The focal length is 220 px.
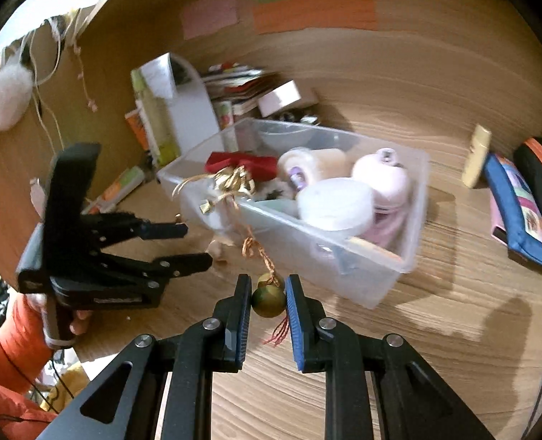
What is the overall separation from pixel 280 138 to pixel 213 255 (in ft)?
0.63

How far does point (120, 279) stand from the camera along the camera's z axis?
0.12m

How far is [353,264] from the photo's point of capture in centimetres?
13.5

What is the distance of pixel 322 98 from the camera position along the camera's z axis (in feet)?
1.09

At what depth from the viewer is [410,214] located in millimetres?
192

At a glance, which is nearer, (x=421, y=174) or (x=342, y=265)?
(x=342, y=265)

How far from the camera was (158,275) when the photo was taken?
149mm

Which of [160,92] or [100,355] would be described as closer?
[100,355]

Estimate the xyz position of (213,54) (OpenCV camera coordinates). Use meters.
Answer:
(-0.115, -0.341, 0.348)

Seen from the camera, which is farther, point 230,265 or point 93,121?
point 93,121

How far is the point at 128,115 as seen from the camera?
361 mm

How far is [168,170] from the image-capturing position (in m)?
0.23

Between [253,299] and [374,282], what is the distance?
0.08m

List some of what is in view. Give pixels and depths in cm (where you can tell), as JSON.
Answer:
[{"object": "blue case", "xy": [517, 206]}, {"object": "green-gold bead", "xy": [268, 301], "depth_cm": 11.1}, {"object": "clear plastic bin", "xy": [374, 273]}, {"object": "gold ribbon ornament", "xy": [232, 180], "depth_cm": 19.7}, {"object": "braided orange cord", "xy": [261, 254]}]

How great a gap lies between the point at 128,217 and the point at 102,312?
0.394 feet

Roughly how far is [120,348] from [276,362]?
0.514 feet

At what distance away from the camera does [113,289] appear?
112 millimetres

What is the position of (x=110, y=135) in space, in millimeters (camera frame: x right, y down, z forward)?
(-330, -180, 344)
